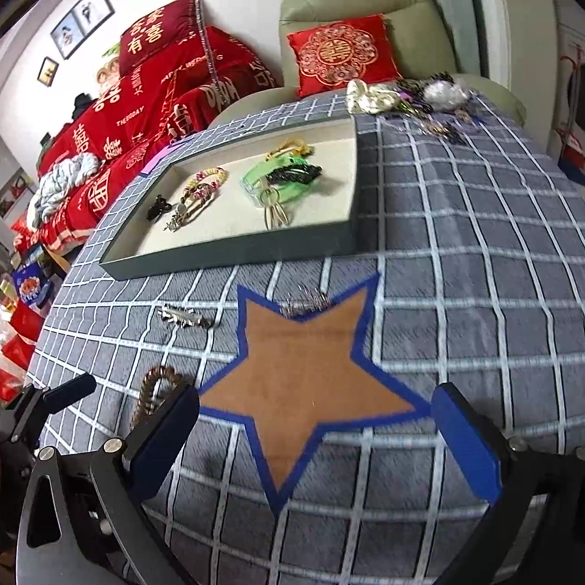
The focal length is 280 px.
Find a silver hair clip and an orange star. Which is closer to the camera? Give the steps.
Silver hair clip: pixel (315, 301), depth ≈ 18.5 cm
Orange star: pixel (303, 378), depth ≈ 16.0 cm
Depths: 16.0 < 18.5
Closer to the camera: orange star
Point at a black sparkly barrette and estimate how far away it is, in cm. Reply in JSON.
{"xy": [293, 173], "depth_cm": 24.6}
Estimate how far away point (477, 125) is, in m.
0.275
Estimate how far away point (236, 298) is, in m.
0.205
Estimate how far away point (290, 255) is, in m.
0.206
